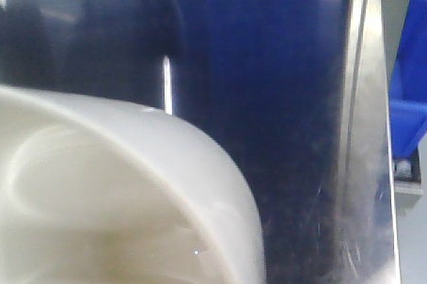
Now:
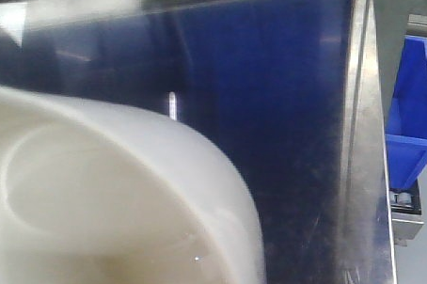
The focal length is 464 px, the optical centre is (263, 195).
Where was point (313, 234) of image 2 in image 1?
[312, 213]
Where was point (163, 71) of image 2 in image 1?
[152, 33]
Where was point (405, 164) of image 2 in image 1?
[406, 130]
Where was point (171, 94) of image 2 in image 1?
[164, 58]
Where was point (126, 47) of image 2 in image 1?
[113, 7]
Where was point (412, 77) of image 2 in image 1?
[415, 38]
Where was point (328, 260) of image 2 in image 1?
[327, 240]
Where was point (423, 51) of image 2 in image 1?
out of view
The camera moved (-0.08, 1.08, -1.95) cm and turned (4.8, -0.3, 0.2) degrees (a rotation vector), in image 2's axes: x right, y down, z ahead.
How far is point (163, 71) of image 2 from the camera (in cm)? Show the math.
In image 1: (152, 33)
Lens distortion: small
Without the rotation = (152, 33) rotated by (-4.8, 0.3, -0.2) degrees = (157, 76)
Shift in x = 157 − 163 = -6 px, too small to triangulate
Estimated depth ≈ 47.3 cm
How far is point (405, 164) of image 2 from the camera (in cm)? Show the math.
In image 1: (406, 130)
Lens distortion: small
Without the rotation = (406, 130) rotated by (-4.8, 0.3, -0.2) degrees = (407, 169)
Shift in y = 169 − 164 = 5 px, too small to triangulate
Estimated depth ≈ 106.0 cm
